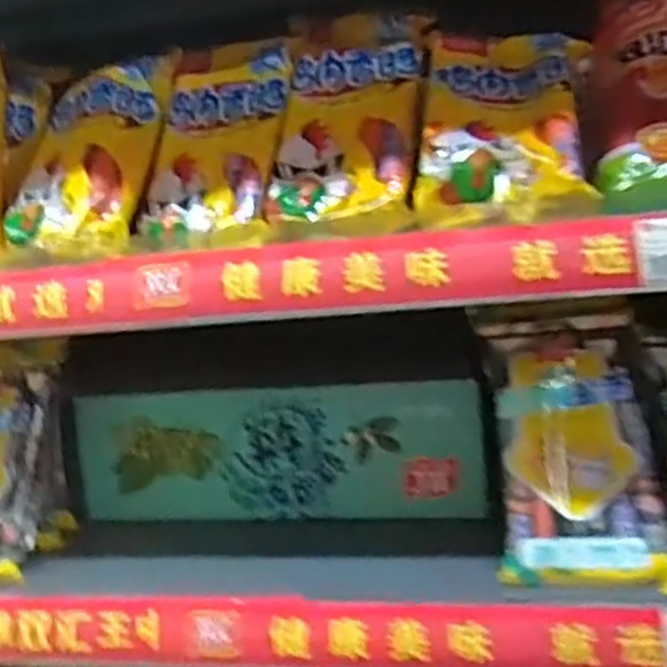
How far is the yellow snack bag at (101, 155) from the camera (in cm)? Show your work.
Edges: (178, 53), (10, 252)
Actual span ≈ 20.9 cm
Apparent span = √((178 − 10)² + (252 − 53)²) = 260 px
Focal length ≈ 820 px
Distance = focal length × actual span ÷ apparent span = 820 × 20.9 ÷ 260 = 65.9 cm
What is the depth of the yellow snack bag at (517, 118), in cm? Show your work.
Edges: (506, 36), (506, 221)
Actual span ≈ 13.3 cm
Apparent span = 221 − 36 = 185 px
Distance = focal length × actual span ÷ apparent span = 820 × 13.3 ÷ 185 = 59.0 cm
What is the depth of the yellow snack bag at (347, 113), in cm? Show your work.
Edges: (356, 14), (334, 235)
Actual span ≈ 17.2 cm
Apparent span = √((356 − 334)² + (235 − 14)²) = 222 px
Distance = focal length × actual span ÷ apparent span = 820 × 17.2 ÷ 222 = 63.5 cm
